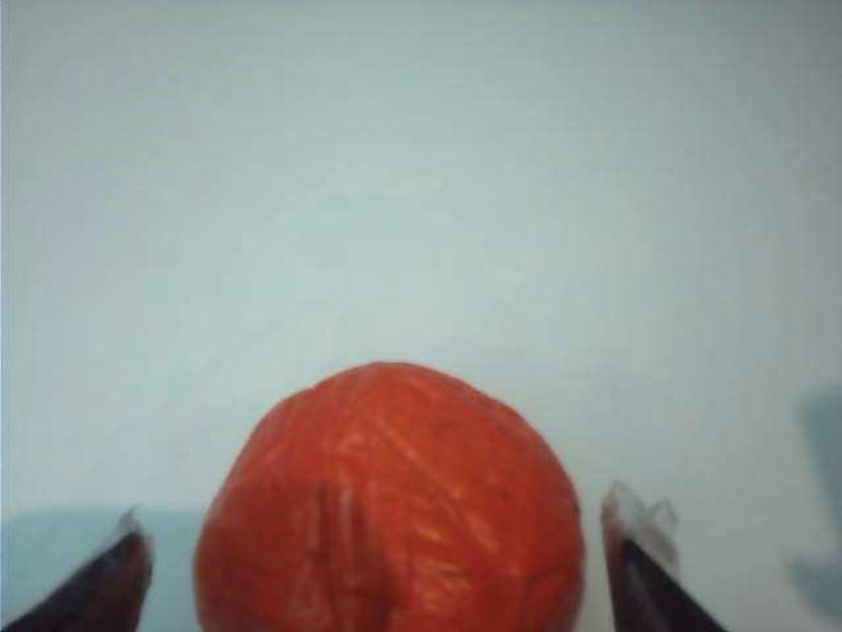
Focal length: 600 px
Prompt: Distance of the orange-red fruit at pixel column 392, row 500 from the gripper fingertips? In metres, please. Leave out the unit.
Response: 0.010

